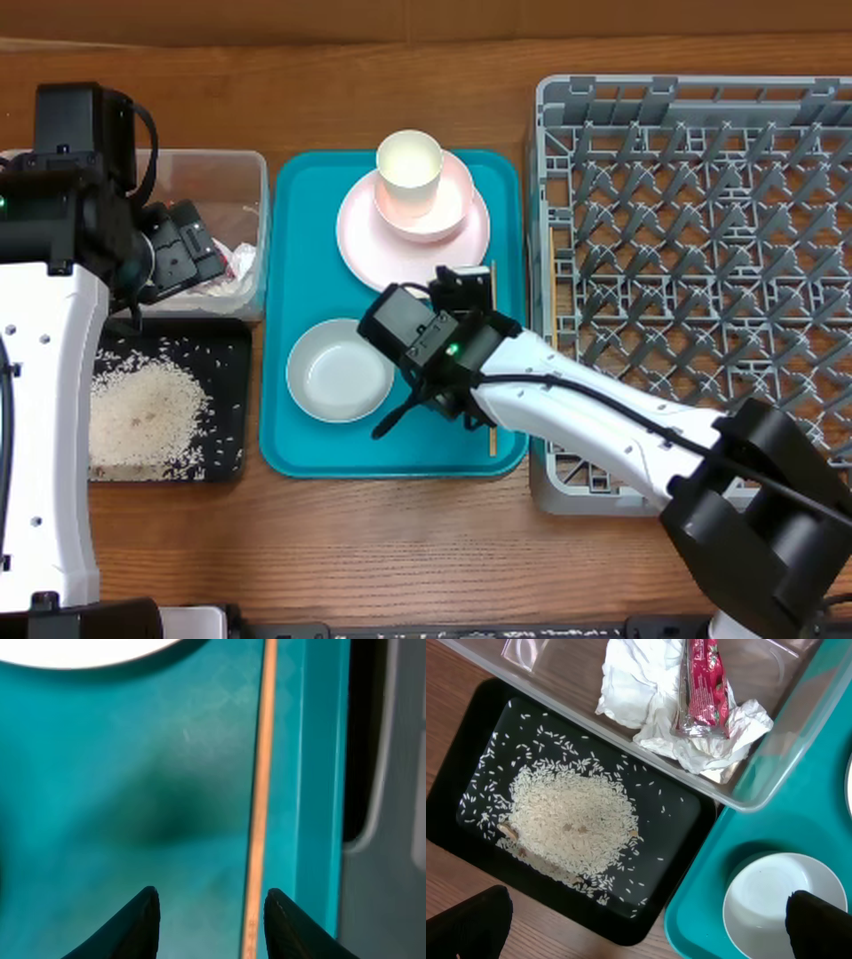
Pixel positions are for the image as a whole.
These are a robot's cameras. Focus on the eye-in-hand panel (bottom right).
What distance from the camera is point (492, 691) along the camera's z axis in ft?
1.01

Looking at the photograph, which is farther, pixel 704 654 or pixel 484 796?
pixel 484 796

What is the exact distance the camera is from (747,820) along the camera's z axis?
1.032ft

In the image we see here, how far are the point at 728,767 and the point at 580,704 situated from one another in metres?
0.17

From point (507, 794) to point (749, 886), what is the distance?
29.4cm

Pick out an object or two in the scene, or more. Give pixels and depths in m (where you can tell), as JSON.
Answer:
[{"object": "rice", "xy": [570, 820], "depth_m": 0.331}, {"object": "black tray", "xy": [455, 808], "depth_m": 0.341}, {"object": "clear tub", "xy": [792, 754]}]

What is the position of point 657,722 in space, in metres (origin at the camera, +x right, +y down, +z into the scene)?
(0.019, -0.075, 0.283)

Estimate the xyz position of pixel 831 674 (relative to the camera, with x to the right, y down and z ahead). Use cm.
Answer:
(14.6, -9.5, 21.1)

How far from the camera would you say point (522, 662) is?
31.2 cm

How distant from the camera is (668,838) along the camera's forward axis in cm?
32.6

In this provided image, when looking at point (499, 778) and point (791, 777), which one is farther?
point (499, 778)

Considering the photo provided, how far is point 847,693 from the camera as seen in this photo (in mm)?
292

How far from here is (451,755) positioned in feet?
1.01

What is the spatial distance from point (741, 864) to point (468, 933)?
293 millimetres

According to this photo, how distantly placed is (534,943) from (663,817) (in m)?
0.23

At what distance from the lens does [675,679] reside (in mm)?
280

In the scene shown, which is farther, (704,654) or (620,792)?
(620,792)

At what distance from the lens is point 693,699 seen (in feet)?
0.84
